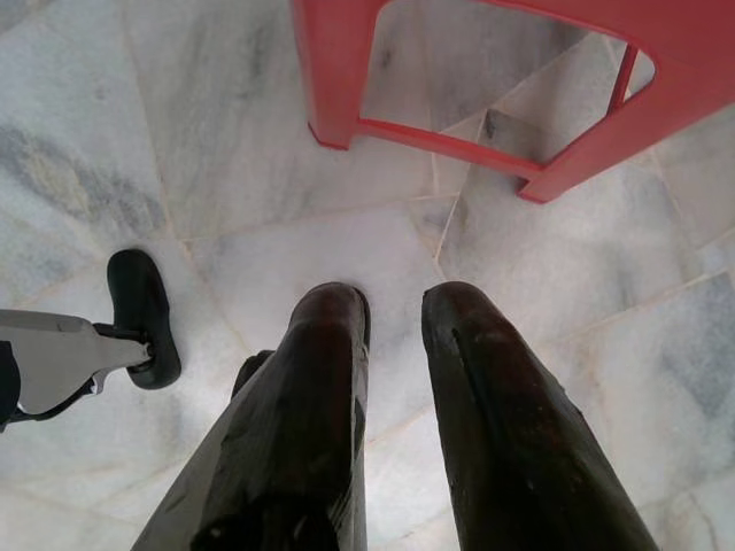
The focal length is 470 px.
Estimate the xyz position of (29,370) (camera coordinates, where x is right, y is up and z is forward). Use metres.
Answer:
(-0.278, -0.080, 0.376)

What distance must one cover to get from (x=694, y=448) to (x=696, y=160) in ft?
1.34

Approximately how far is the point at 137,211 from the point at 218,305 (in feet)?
0.57

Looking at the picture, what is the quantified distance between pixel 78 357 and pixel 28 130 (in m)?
0.38

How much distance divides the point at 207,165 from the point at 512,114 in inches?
16.64

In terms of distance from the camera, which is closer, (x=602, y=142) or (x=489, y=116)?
(x=602, y=142)

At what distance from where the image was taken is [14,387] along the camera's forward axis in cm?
35.1

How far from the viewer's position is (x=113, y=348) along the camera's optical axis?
51.9 centimetres

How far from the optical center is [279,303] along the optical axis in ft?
2.12

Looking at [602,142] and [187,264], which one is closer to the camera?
[602,142]

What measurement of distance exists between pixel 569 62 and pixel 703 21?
0.45m

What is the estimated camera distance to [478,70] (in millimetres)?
613

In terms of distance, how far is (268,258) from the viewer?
0.64m

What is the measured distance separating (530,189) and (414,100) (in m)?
0.20

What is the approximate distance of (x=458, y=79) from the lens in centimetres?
61.5

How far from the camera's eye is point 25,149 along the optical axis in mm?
632

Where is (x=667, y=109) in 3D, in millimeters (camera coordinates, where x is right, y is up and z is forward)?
(192, 104, 291)

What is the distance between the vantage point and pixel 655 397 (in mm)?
655

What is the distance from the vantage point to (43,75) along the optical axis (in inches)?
24.40

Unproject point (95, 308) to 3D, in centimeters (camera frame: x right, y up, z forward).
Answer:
(-38.4, -5.0, 64.7)

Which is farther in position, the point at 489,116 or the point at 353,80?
the point at 489,116
